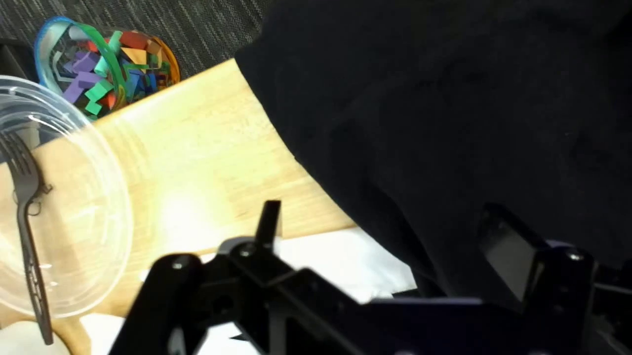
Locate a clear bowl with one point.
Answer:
(88, 237)

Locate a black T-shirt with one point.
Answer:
(444, 123)

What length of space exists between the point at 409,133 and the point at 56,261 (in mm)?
298

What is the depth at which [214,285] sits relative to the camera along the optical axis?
0.109m

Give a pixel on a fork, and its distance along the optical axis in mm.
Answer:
(29,197), 281 mm

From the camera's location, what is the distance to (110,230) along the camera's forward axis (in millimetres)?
278

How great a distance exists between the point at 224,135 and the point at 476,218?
0.535 ft

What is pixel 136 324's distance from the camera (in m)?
0.083

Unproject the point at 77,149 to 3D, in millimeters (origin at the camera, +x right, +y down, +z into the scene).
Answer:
(-177, -21, 268)

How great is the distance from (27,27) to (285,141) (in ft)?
5.404

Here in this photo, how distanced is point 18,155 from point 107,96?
977 mm

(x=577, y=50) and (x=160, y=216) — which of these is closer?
(x=577, y=50)

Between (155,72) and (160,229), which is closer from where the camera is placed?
(160,229)

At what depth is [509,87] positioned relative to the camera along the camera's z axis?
0.182 m

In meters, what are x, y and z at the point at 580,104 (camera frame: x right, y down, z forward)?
(0.129, -0.036, 0.176)

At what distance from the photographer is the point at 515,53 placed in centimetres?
18.0

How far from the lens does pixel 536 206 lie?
0.182m

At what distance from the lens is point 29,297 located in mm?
295

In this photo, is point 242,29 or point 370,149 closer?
point 370,149

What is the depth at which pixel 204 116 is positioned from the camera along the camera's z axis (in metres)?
0.245
